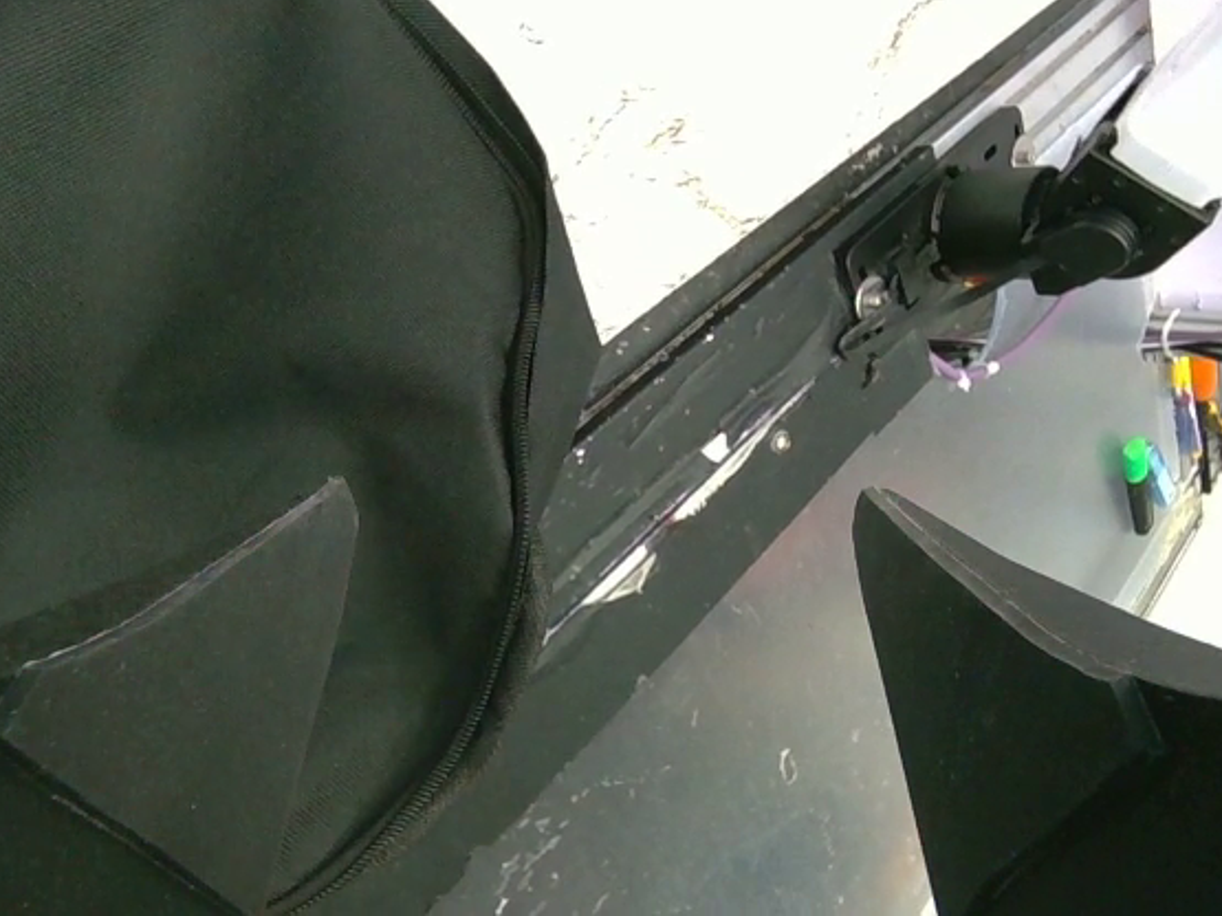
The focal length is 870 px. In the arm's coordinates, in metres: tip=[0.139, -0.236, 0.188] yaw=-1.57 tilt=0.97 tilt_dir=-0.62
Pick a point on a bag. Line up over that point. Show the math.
Bag: at (265, 344)
Where the gripper would land: (359, 428)
Error right in the picture ≈ -0.018 m
Error up in the picture ≈ 0.022 m
Picture right, in the arm's axes = (cos(yaw), sin(yaw)) = (cos(-1.57), sin(-1.57)) = (0.001, -1.000)
Picture up, in the arm's axes = (-sin(yaw), cos(yaw)) = (1.000, 0.001)
Move = error right · picture right + error up · picture up = -0.018 · (0.001, -1.000) + 0.022 · (1.000, 0.001) = (0.022, 0.018) m
Target = tip + move = (0.139, -0.236) + (0.022, 0.018) = (0.161, -0.218) m
Length of the move = √(0.022² + 0.018²) = 0.028 m
Lined up to begin with (within 0.02 m)? 0.028 ≥ 0.02, so no
